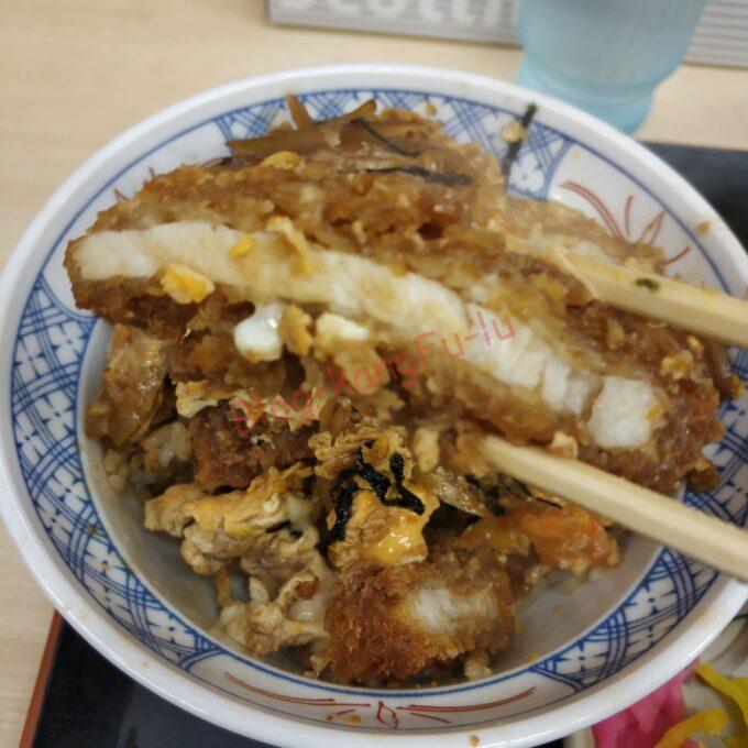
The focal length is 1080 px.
Operator: What depth does the camera see the fried pork cutlet seen at column 373, row 391 at? Give it in cm.
Robot: Around 17.6 centimetres
